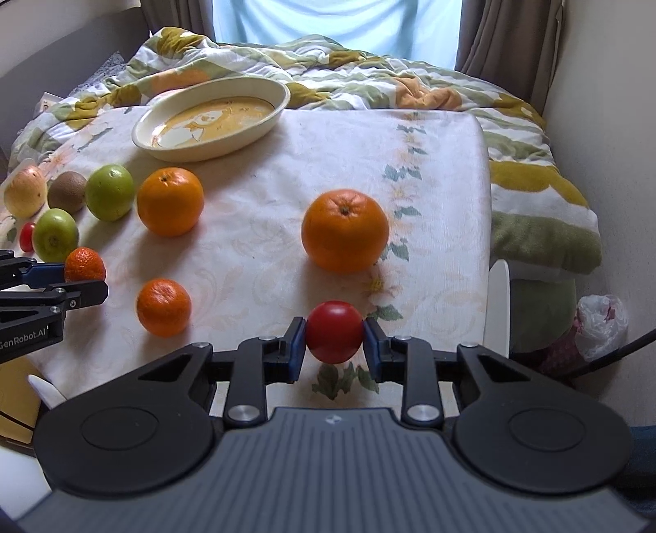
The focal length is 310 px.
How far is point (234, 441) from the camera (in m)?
0.047
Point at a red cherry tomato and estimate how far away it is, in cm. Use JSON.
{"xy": [334, 337], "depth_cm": 12.5}
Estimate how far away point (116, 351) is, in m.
0.161
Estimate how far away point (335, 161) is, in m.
0.285
